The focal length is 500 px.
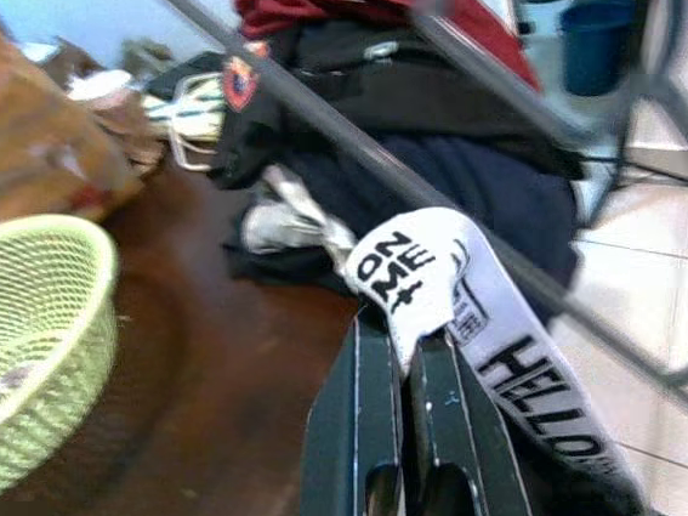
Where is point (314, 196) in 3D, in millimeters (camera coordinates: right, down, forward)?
(-23, -50, 399)

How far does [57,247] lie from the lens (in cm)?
50.1

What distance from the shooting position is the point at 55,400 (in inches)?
13.98

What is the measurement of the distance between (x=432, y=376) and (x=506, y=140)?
0.338 meters

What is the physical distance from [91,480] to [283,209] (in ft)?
0.809

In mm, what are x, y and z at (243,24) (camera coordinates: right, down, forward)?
(-107, -249, 523)

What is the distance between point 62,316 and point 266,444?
29.6 cm

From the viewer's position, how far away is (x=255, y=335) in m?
0.423

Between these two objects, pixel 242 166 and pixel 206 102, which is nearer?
pixel 242 166

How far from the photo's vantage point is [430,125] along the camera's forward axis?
0.370 m

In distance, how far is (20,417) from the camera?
1.064ft

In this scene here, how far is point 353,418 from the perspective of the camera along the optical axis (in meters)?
0.072

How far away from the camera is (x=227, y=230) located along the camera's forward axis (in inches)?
21.76

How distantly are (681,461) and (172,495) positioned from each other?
3.165ft

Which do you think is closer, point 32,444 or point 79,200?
point 32,444

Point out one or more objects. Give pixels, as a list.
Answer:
- black-and-white garment (456, 310)

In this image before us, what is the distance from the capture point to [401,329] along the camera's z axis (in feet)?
0.278

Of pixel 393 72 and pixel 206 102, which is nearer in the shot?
pixel 393 72
